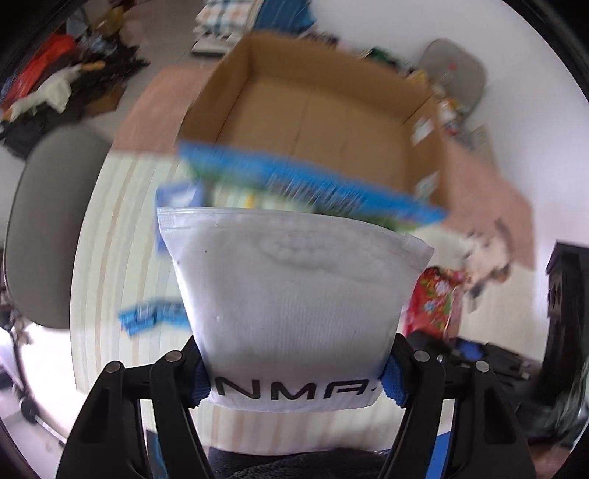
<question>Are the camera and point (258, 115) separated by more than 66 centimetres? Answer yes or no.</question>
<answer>No</answer>
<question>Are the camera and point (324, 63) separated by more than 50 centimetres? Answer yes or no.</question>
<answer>No</answer>
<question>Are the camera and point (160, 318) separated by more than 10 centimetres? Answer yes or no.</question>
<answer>Yes</answer>
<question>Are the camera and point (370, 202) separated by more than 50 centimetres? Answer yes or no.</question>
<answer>No</answer>
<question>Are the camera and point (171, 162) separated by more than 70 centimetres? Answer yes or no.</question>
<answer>No</answer>
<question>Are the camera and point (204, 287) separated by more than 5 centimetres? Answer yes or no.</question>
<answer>Yes</answer>
